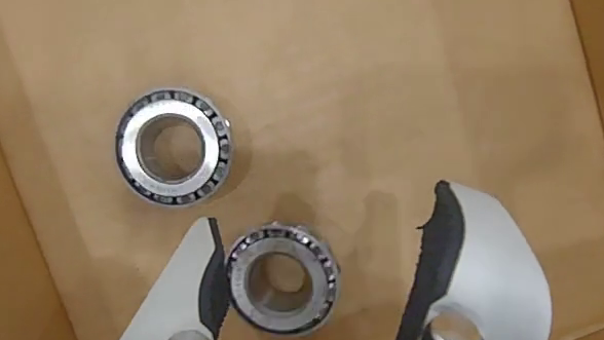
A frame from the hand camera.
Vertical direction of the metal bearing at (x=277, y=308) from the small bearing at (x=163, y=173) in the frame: down
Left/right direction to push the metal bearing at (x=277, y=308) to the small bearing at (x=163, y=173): left.
